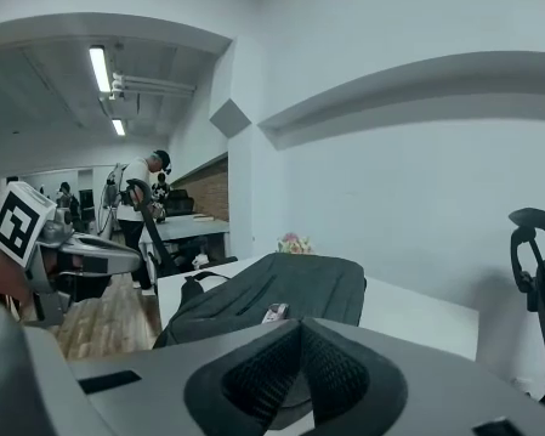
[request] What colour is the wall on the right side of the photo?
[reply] The wall is white.
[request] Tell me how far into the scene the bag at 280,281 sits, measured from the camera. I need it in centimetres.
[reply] 45.4cm
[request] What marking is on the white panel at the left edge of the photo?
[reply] A black-and-white square marker pattern
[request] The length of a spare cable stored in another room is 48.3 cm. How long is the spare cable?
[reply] The spare cable is 48.3 cm long.
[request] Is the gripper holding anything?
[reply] No, the gripper doesn't appear to be holding anything.
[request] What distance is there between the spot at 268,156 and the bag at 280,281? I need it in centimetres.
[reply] 91.2cm
